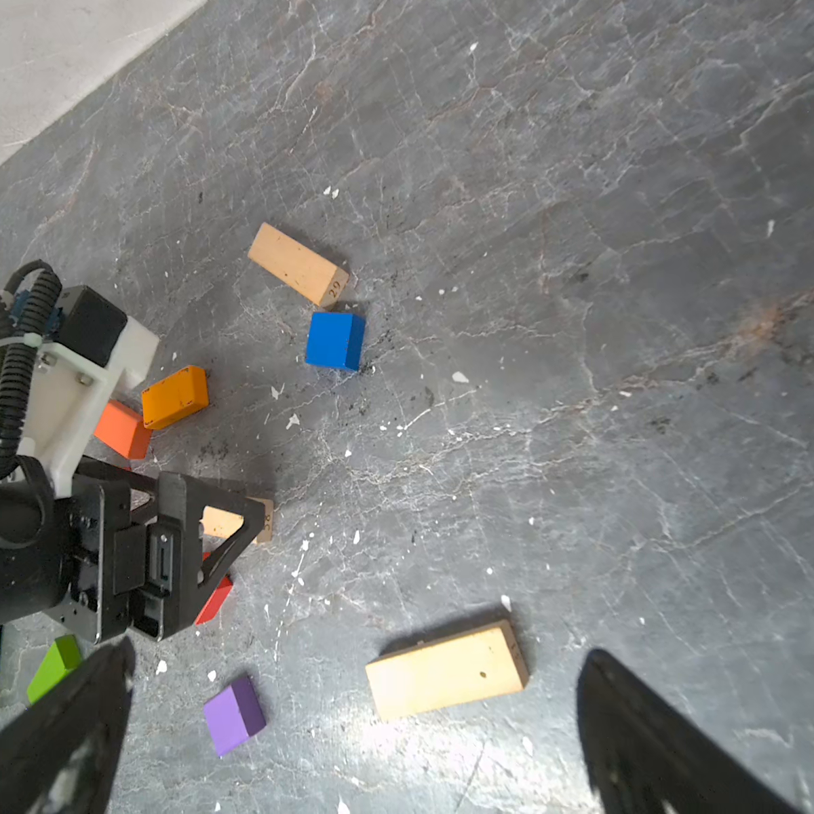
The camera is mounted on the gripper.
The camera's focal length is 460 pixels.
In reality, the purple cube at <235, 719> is 34 millimetres wide.
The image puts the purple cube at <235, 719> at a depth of 271 millimetres.
